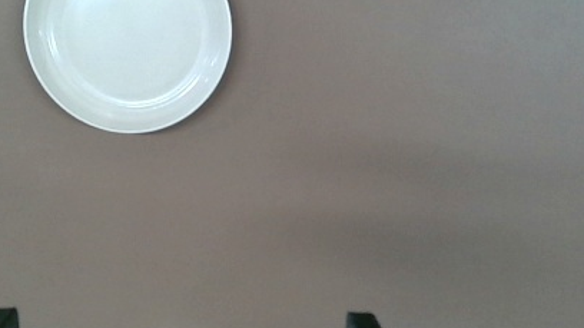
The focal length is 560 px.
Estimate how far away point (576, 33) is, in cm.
55.3
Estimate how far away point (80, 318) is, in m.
0.613
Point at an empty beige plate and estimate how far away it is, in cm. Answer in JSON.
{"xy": [128, 26], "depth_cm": 54.6}
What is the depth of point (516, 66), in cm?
55.9
